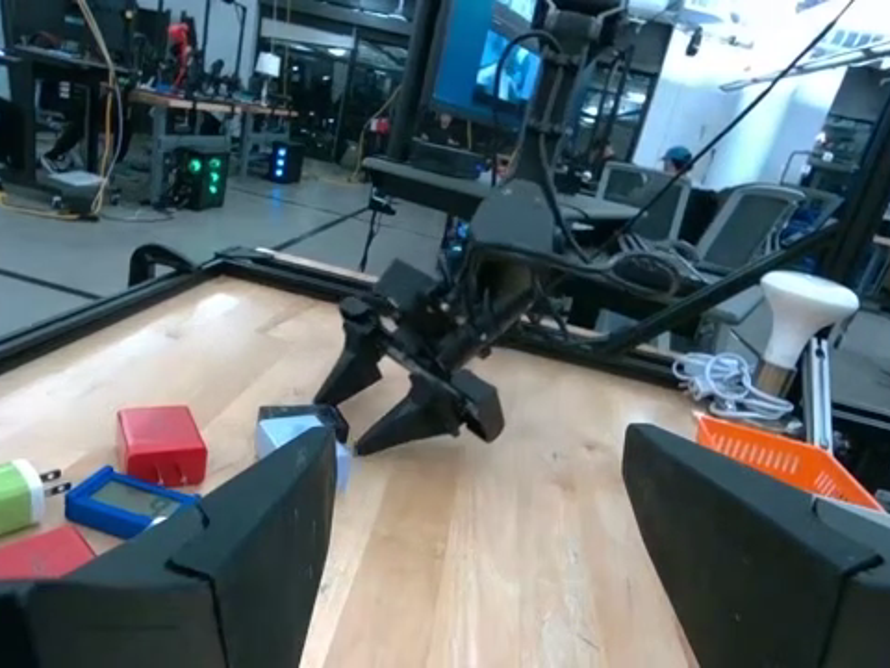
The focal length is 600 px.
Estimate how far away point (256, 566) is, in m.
0.069
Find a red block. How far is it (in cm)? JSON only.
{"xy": [160, 442], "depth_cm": 36.6}
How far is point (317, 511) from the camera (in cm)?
9.2
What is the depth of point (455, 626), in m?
0.317
